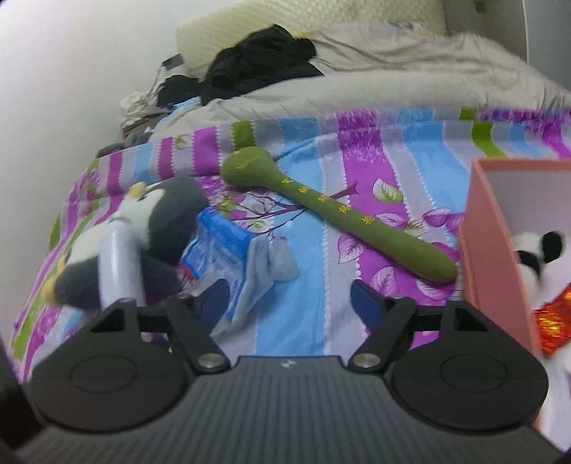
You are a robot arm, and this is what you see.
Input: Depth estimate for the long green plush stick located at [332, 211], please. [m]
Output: 0.342 metres
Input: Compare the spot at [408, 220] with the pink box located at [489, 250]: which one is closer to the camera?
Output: The pink box located at [489, 250]
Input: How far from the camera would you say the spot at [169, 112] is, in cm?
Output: 134.2 centimetres
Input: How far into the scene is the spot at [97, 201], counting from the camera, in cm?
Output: 65.6 centimetres
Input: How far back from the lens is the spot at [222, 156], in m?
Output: 0.549 metres
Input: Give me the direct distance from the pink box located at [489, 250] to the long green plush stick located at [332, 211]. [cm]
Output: 20.9 centimetres
